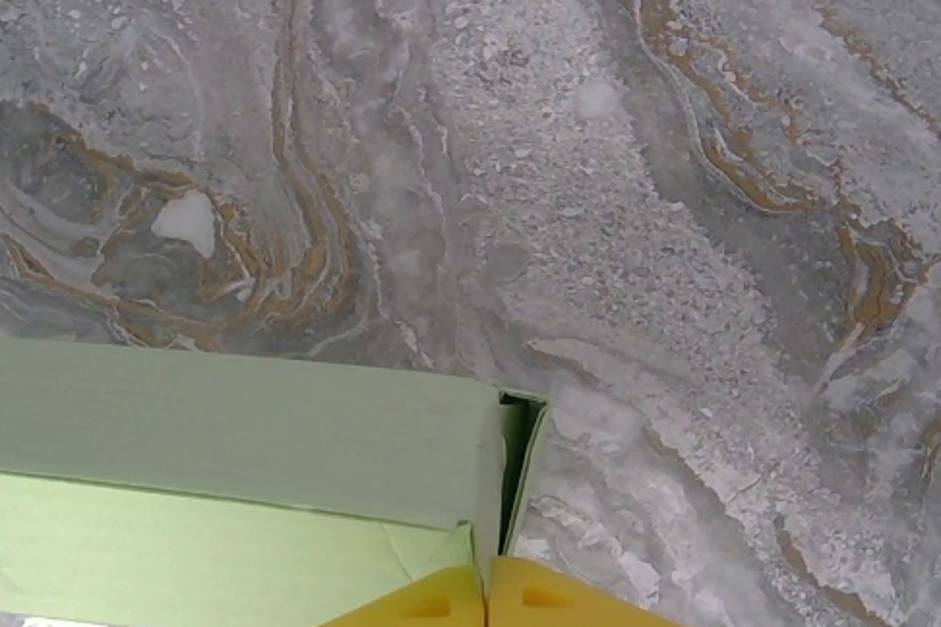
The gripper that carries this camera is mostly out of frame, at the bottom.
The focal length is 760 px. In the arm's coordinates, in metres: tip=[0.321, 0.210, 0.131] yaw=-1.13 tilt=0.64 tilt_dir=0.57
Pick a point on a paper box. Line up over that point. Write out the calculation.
Paper box: at (136, 488)
Spot straight below the gripper: (526, 524)
Gap right in the picture ≈ -0.043 m
Gap up in the picture ≈ 0.014 m
Picture right, in the arm's axes = (cos(yaw), sin(yaw)) = (cos(-1.13), sin(-1.13)) = (0.427, -0.904)
Picture up, in the arm's axes = (-sin(yaw), cos(yaw)) = (0.904, 0.427)
Move = gap right · picture right + gap up · picture up = -0.043 · (0.427, -0.904) + 0.014 · (0.904, 0.427) = (-0.006, 0.045) m
Target = tip + move = (0.321, 0.210) + (-0.006, 0.045) = (0.315, 0.255) m
Length of the move = √((-0.006)² + 0.045²) = 0.045 m
Lined up already (within 0.02 m)? 0.045 ≥ 0.02, so no
